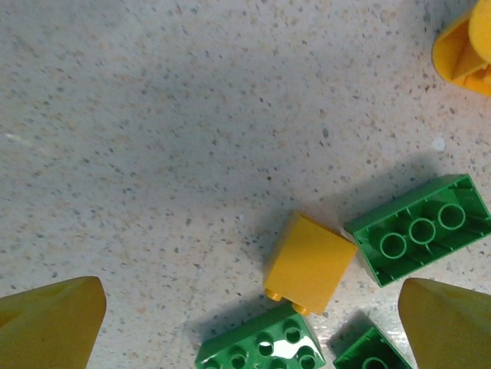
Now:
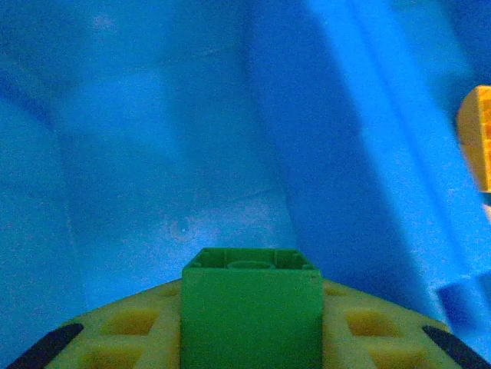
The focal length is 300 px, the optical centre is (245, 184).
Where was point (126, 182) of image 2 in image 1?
out of view
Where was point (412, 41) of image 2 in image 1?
out of view
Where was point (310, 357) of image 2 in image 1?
on the gripper
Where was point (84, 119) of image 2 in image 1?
out of view
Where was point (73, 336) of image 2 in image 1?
on the gripper
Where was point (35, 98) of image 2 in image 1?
out of view
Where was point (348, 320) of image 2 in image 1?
on the gripper
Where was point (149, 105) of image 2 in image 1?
out of view
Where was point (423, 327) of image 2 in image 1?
on the gripper
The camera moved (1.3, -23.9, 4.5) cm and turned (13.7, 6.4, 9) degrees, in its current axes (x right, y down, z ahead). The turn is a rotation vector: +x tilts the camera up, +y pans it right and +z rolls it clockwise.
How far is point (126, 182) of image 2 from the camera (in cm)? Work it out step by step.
In image 1: out of view, so can't triangulate
Depth by eye ≈ 18.1 cm
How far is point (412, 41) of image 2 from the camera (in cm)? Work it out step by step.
In image 1: out of view, so can't triangulate
Depth by eye ≈ 20.6 cm
